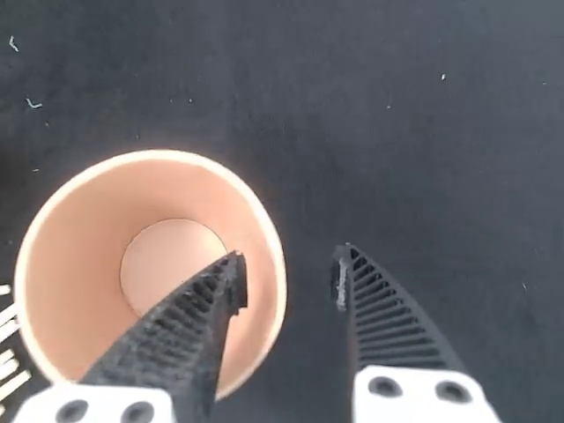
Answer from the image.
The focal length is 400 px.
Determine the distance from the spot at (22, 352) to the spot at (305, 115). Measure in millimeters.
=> About 200 millimeters
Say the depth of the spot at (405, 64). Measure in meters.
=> About 0.266 meters
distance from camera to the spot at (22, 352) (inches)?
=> About 7.9 inches
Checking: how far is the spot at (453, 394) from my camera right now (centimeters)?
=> About 7.9 centimeters
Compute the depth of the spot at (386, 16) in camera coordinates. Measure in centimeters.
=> About 26.8 centimeters
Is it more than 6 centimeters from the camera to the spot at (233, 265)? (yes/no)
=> Yes
